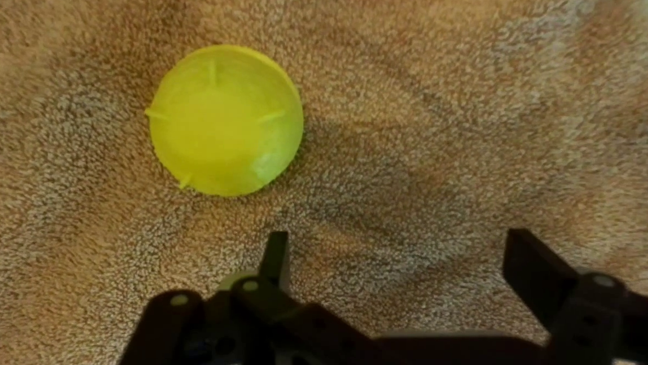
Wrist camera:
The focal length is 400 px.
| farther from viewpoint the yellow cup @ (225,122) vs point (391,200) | point (391,200) |
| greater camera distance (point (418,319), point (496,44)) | point (418,319) |
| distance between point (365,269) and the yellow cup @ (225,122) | 9.5 cm |
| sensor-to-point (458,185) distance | 18.2 cm |
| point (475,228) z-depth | 18.8 cm |
